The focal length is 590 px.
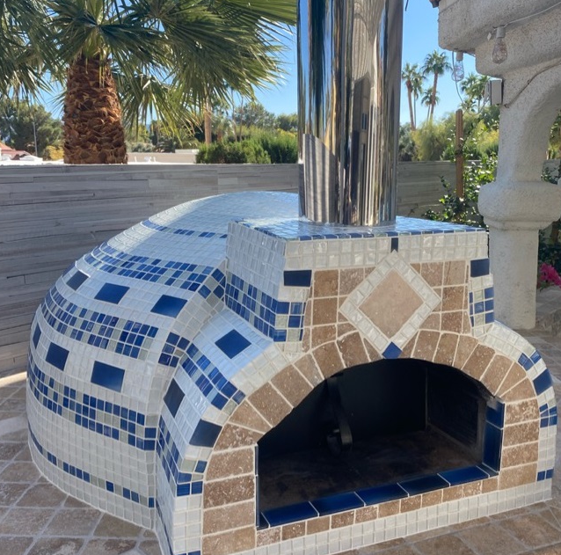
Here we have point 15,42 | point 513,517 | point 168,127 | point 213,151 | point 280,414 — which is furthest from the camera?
point 213,151

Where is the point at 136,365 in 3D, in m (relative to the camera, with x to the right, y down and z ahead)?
(-0.68, 0.42, 2.82)

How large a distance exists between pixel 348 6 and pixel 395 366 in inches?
77.9

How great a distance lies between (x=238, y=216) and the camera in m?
3.56

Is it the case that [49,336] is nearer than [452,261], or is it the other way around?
[452,261]

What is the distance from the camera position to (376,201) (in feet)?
9.30

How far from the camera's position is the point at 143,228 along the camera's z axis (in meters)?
3.87

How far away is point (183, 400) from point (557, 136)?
14729mm

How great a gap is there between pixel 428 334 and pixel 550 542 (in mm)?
1134

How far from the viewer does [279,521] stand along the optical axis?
2.61 m

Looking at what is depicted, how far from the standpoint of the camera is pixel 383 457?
330cm

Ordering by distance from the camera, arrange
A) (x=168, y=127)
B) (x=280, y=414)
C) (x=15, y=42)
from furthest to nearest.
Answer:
1. (x=168, y=127)
2. (x=15, y=42)
3. (x=280, y=414)

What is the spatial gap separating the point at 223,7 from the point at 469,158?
5.39m

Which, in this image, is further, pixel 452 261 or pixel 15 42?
pixel 15 42

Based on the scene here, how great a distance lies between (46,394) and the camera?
10.5 ft

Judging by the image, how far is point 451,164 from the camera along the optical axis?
30.3 ft

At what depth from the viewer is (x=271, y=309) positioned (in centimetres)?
245

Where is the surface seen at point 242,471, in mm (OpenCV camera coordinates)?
(-158, 802, 2448)

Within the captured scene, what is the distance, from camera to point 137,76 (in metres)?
6.78

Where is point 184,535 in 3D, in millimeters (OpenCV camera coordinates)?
(-391, 1047, 2407)

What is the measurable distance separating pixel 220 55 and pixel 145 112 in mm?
1590

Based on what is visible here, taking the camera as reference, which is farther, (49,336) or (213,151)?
(213,151)

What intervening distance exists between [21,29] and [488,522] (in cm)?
521
